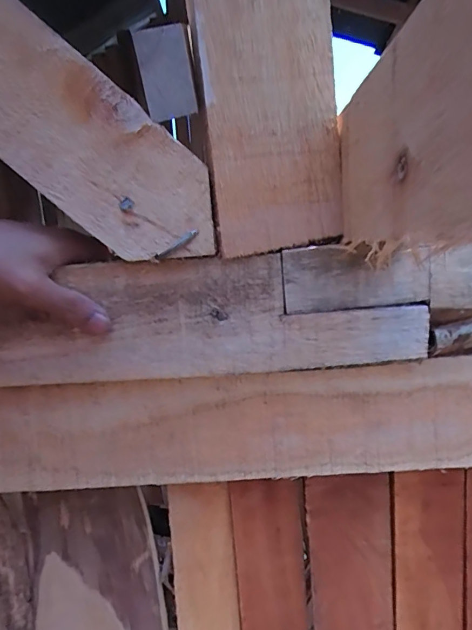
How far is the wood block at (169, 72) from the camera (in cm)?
27.0
